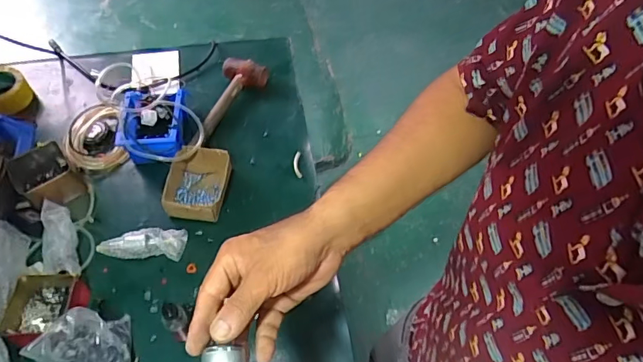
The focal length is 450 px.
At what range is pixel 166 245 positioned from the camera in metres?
0.782

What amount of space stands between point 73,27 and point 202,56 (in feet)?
4.028

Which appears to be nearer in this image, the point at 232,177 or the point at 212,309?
the point at 212,309

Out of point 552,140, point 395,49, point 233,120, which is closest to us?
point 552,140

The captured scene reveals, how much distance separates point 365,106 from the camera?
2154 mm

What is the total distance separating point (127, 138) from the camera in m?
0.861

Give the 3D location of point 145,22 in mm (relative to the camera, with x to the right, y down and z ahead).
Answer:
(-855, -769, 2186)

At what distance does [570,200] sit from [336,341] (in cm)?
55.4

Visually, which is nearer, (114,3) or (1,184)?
(1,184)

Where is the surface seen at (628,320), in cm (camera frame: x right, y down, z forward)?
(14.1, 6.4, 20.7)

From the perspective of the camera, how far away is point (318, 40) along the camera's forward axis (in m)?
2.360

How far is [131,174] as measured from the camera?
90.8cm

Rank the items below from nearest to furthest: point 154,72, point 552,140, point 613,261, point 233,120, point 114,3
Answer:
point 613,261
point 552,140
point 233,120
point 154,72
point 114,3

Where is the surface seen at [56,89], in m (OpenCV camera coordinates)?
(-0.604, -0.209, 1.022)

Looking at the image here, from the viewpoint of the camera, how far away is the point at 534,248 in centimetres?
25.7

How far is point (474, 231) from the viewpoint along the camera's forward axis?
33.1cm

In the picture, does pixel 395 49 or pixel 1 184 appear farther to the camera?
pixel 395 49

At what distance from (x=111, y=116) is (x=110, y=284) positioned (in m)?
0.393

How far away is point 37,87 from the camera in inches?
39.98

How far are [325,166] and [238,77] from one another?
0.854 meters

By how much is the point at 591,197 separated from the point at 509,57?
175mm

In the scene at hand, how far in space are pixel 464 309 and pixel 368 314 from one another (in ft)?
3.909

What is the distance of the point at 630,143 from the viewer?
0.217m
